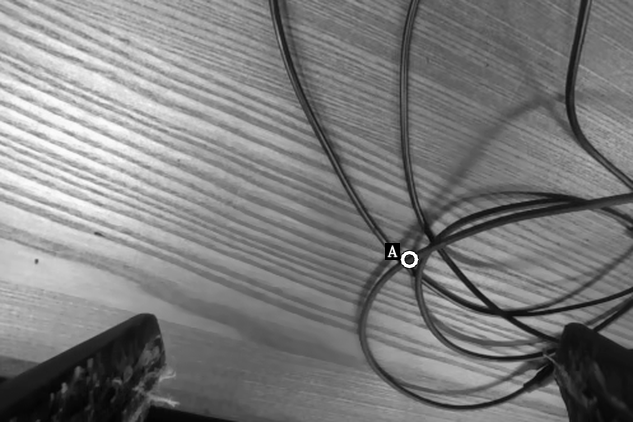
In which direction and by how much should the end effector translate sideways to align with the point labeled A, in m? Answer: right by 0.024
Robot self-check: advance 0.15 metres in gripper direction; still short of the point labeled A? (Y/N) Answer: N
